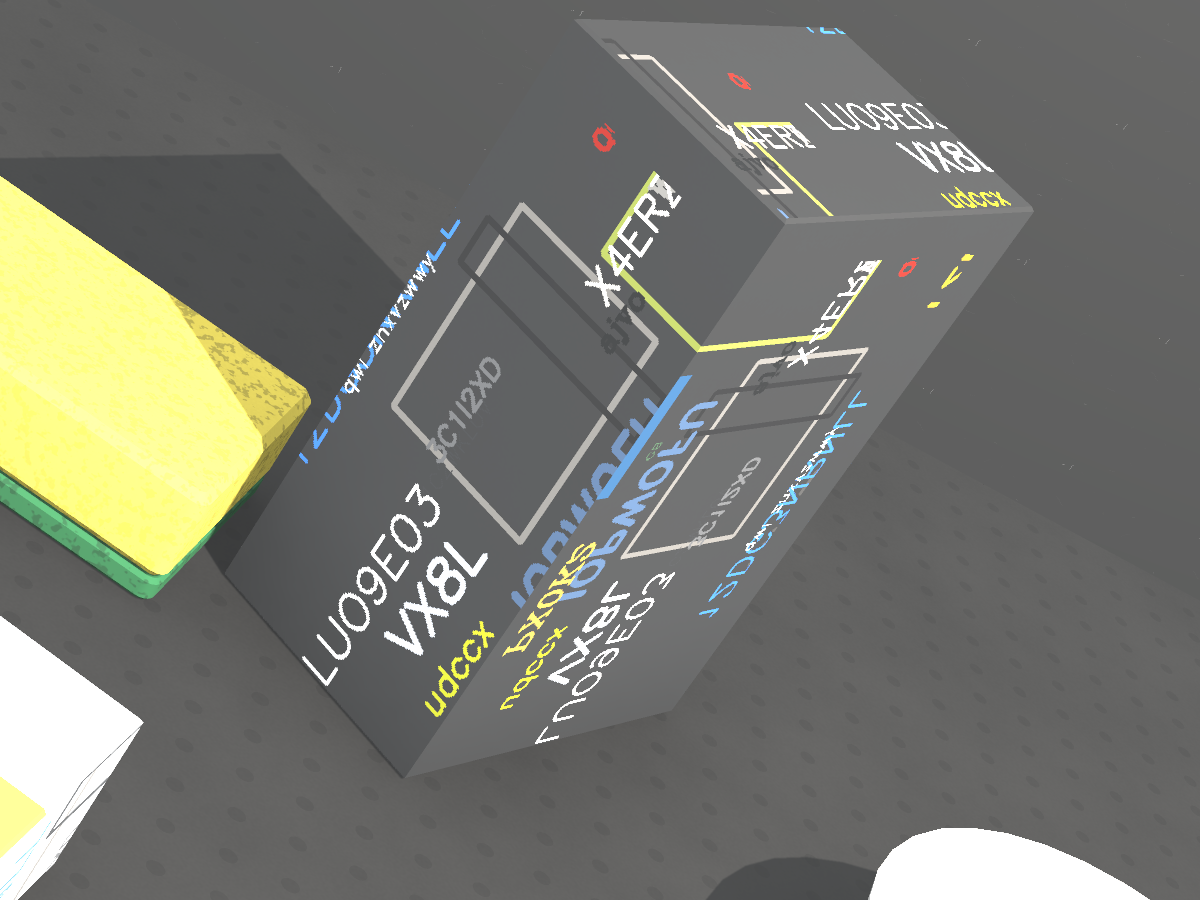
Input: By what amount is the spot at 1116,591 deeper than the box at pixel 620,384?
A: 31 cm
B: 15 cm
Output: A
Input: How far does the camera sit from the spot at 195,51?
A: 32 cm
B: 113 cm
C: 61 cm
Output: B
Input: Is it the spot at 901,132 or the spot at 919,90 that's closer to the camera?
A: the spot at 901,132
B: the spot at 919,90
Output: A
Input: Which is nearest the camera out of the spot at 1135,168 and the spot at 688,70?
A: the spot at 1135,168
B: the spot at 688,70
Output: B
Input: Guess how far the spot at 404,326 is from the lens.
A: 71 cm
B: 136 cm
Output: A
